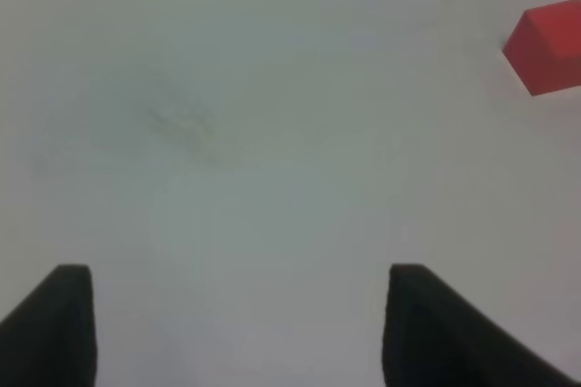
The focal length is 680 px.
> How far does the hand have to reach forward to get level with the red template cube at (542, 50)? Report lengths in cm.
29.9 centimetres
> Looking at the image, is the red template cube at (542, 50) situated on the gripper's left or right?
right
